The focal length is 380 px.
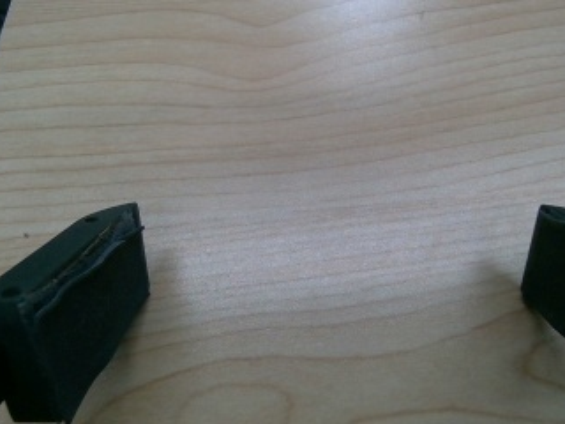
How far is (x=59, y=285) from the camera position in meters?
0.062

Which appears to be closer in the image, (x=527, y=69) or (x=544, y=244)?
(x=544, y=244)

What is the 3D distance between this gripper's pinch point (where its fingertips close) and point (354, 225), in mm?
10

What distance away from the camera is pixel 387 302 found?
0.094 meters

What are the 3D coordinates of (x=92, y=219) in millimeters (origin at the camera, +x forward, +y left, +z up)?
(78, 38, -2)

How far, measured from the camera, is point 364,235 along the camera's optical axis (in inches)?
4.01

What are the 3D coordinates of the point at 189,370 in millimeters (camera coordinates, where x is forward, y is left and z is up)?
(91, 22, -37)

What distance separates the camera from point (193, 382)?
0.089 m

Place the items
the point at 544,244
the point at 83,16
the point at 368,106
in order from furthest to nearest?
the point at 83,16, the point at 368,106, the point at 544,244

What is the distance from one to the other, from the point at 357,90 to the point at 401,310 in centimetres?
6.9

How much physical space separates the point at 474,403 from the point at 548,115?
0.088 m

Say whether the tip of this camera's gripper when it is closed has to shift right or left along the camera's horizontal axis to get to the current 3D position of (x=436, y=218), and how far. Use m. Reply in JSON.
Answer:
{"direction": "right", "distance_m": 0.028}

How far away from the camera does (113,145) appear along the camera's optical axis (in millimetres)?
117

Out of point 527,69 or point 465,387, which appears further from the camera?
point 527,69

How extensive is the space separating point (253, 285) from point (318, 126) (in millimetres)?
52

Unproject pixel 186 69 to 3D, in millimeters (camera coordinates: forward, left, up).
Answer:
(128, 32, 47)

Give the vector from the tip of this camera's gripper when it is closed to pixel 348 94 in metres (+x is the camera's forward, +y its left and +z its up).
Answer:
(0.010, -0.008, 0.039)

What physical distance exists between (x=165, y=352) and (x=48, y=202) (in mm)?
56

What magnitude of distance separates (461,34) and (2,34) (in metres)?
0.162

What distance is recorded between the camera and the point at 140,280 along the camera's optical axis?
0.089 metres

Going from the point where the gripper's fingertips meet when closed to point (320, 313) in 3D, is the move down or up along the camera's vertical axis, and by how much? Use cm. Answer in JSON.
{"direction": "down", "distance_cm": 2.3}

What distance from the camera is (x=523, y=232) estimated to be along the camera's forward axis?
10.0cm

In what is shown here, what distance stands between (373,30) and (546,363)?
0.113 metres

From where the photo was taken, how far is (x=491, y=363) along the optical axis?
88 millimetres

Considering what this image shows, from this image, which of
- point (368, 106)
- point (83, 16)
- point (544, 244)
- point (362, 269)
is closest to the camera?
point (544, 244)

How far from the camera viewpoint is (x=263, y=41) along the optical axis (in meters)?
0.132
